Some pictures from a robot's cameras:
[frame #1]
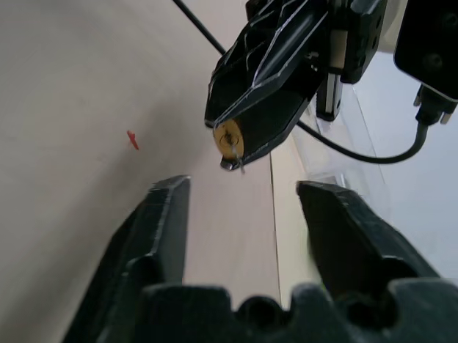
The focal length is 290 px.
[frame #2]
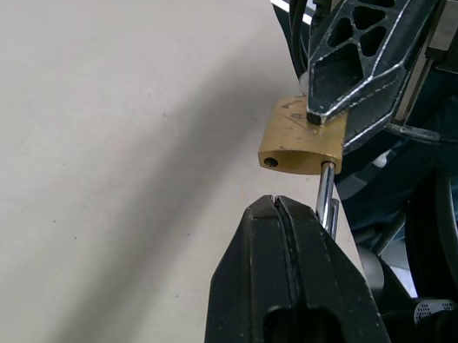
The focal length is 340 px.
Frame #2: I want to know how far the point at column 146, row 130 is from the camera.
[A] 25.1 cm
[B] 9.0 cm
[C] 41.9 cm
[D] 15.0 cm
A
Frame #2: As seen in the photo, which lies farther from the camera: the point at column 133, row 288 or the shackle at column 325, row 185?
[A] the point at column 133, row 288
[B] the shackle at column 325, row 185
A
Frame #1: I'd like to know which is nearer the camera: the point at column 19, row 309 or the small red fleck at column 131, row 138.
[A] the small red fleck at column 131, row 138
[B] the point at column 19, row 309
B
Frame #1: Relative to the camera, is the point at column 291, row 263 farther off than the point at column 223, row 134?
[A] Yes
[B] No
A
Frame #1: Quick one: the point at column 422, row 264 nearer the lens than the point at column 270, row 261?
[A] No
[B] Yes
B
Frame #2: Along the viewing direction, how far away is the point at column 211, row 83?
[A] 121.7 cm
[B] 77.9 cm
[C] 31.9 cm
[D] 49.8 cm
C
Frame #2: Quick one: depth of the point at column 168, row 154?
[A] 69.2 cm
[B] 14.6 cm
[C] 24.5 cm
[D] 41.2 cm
C
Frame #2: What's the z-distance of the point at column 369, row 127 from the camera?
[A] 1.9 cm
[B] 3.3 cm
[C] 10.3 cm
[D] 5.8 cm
C
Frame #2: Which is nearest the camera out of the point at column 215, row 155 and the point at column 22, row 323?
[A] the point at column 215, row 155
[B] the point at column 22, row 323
B
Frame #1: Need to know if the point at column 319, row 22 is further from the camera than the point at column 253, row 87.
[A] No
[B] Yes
B
